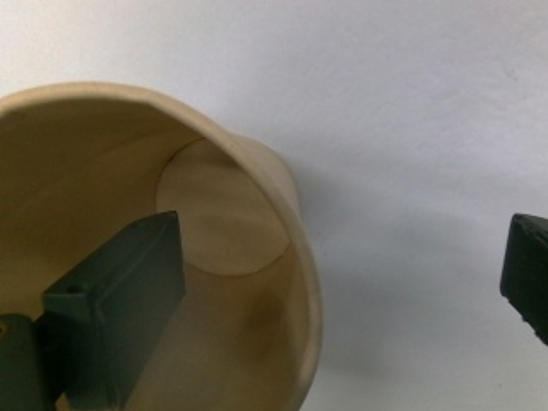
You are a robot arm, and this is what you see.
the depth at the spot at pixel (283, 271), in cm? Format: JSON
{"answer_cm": 13}

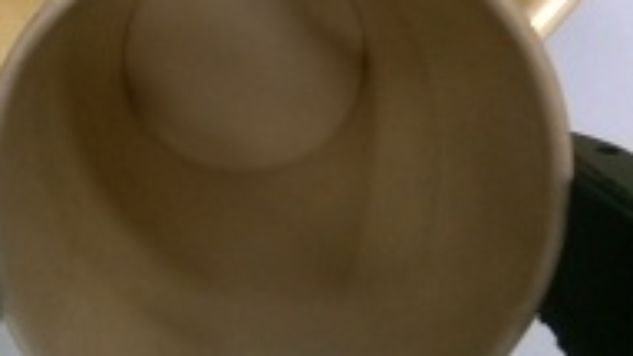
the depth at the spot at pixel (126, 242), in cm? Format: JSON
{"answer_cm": 13}

